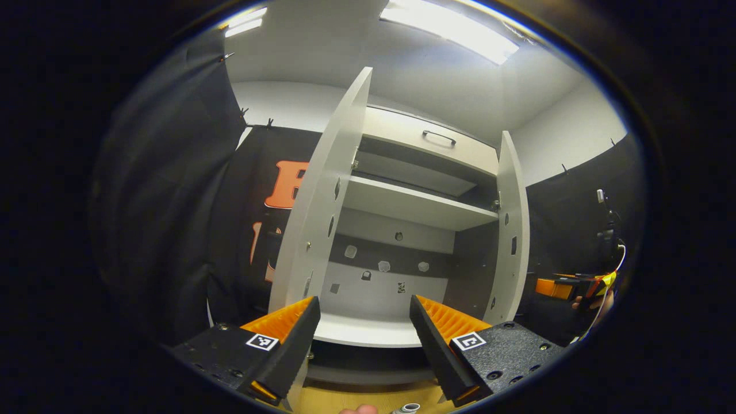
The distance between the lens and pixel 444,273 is 662 mm.
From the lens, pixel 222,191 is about 732 mm away.
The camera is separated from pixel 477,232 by 567 mm.
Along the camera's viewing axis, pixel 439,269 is 665 mm out.
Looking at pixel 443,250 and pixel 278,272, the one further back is pixel 443,250.
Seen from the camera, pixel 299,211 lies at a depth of 155 mm.
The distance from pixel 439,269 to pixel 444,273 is 36 mm.
